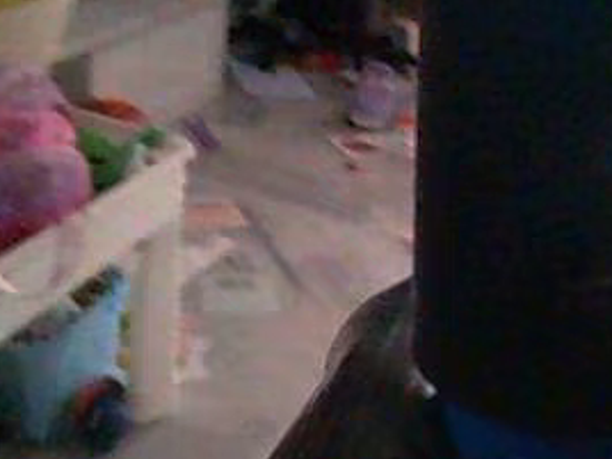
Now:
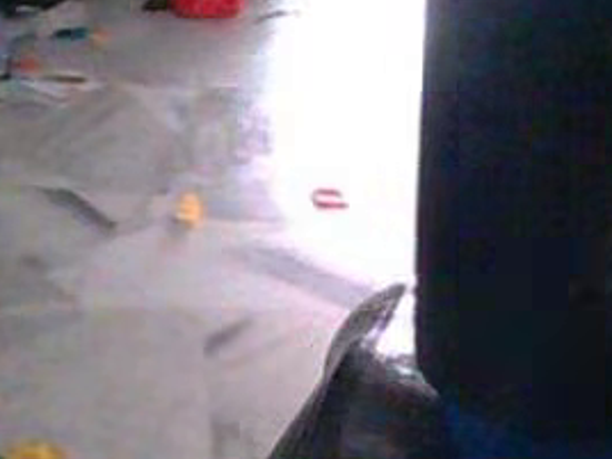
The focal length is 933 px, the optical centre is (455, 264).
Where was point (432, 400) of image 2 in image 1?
on the gripper
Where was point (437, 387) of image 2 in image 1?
on the gripper
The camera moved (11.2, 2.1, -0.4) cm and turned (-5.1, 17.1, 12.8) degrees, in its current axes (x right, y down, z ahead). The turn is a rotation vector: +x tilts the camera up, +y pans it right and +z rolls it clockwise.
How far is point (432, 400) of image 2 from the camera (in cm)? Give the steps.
Match in image 1: it moves with the camera, so can't triangulate
Depth by eye: about 6.9 cm
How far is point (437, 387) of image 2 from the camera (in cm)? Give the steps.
Match in image 1: it moves with the camera, so can't triangulate
Depth by eye: about 6.8 cm
